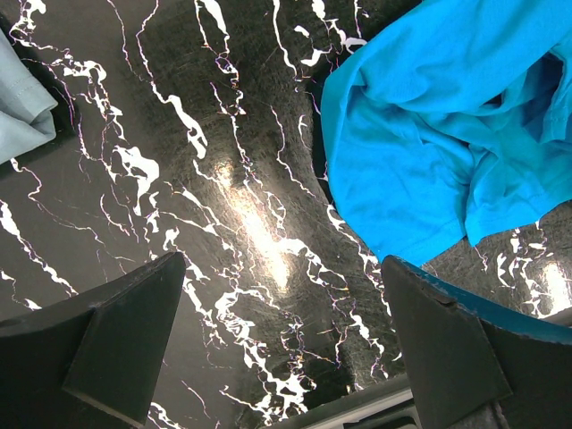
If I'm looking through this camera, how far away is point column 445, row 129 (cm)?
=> ~26.4 cm.
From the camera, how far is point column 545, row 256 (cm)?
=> ~31.4 cm.
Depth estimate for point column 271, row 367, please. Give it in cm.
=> ~34.3 cm.
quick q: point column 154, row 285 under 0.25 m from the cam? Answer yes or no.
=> Yes.
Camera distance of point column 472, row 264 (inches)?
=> ~12.4 in.
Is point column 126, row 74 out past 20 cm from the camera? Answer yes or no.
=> Yes.
